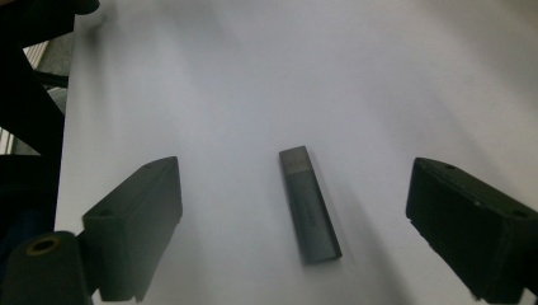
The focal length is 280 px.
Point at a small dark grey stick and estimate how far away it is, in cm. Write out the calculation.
Location: (311, 207)
Edges: (290, 148), (323, 262)
Apparent size = √((323 - 290)² + (262 - 148)²) = 119 px
Real size ≈ 6.1 cm
Distance from the camera = focal length · real size / apparent size = 280 · 6.1 / 119 = 14.4 cm
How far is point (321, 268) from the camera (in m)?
0.132
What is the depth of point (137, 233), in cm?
6.6
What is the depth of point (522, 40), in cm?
17.3
